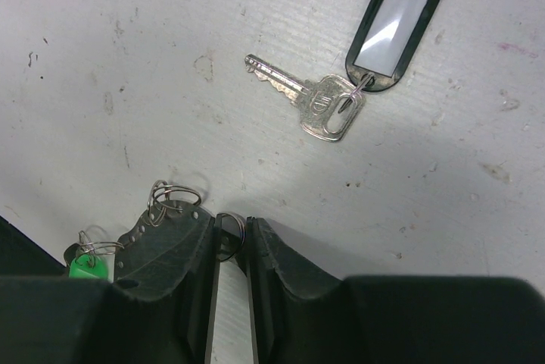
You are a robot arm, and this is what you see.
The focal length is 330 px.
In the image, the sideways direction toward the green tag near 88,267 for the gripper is left.
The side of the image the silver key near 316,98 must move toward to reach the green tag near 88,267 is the left.
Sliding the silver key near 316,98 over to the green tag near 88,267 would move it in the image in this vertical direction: down.
